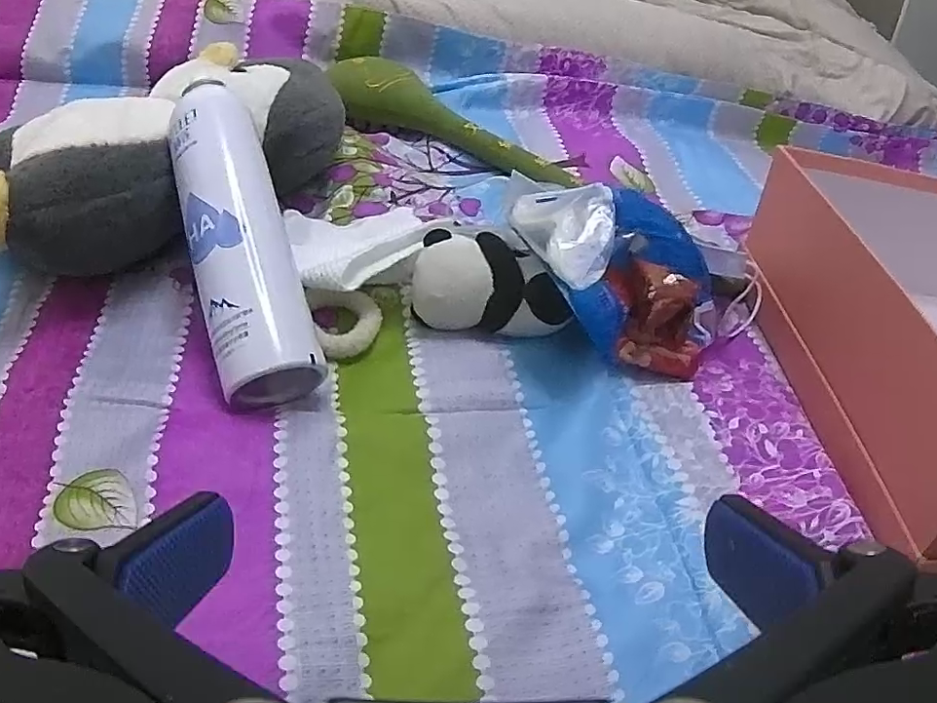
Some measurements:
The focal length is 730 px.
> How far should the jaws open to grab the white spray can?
I'd say 6cm.
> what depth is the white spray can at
Maybe 38cm.
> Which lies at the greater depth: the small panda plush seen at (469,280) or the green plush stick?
The green plush stick is the more distant one.
